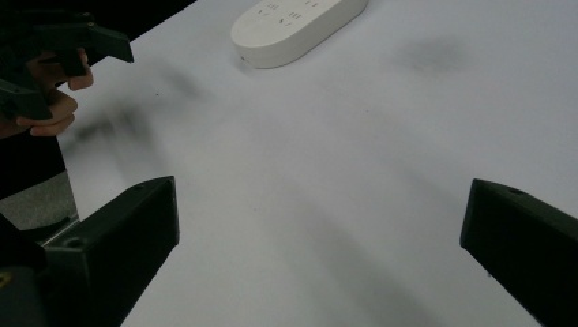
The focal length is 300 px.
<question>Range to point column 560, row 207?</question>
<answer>Roughly 17.1 cm from the viewpoint.</answer>
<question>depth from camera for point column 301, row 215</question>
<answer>It's about 21.9 cm away.</answer>
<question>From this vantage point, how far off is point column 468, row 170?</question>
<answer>Roughly 20.0 cm from the viewpoint.</answer>
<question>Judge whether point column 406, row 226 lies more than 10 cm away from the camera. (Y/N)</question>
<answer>Y</answer>
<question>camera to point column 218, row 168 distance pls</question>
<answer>Estimated at 27.1 cm.</answer>
